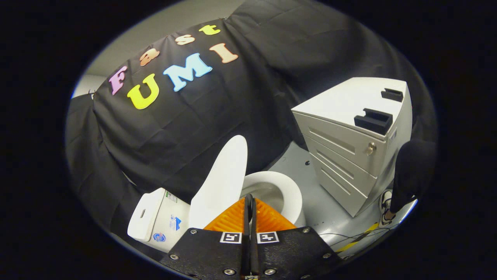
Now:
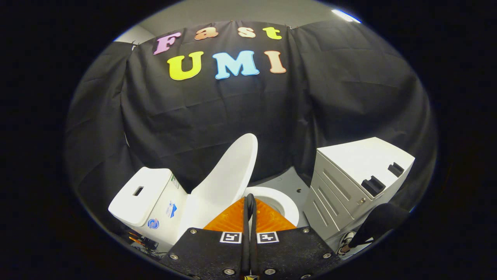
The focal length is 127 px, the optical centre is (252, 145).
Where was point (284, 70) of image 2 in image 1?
[235, 56]
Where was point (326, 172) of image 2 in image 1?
[313, 129]
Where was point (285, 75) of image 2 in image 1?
[239, 60]
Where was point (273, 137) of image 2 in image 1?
[257, 121]
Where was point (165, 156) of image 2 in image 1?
[167, 179]
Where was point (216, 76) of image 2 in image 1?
[175, 89]
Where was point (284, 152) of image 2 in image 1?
[276, 132]
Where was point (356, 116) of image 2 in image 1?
[324, 68]
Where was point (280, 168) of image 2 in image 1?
[280, 147]
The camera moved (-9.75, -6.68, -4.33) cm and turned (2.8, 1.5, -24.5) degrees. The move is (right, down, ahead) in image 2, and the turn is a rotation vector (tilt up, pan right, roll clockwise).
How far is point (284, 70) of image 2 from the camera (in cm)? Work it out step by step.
Same point in image 1: (235, 56)
Lens distortion: too large to triangulate
Depth ~ 97.1 cm
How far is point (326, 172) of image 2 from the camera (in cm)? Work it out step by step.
Same point in image 1: (313, 129)
Lens distortion: too large to triangulate
Depth ~ 42.8 cm
